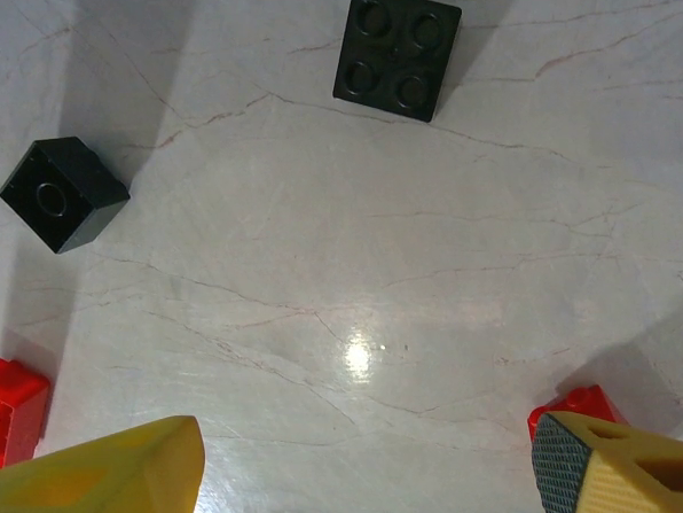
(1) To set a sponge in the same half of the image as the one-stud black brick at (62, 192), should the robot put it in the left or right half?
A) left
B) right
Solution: A
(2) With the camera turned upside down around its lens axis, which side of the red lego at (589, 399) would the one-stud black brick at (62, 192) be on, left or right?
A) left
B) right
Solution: B
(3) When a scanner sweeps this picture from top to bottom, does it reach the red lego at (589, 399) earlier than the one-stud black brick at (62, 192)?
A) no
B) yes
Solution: A
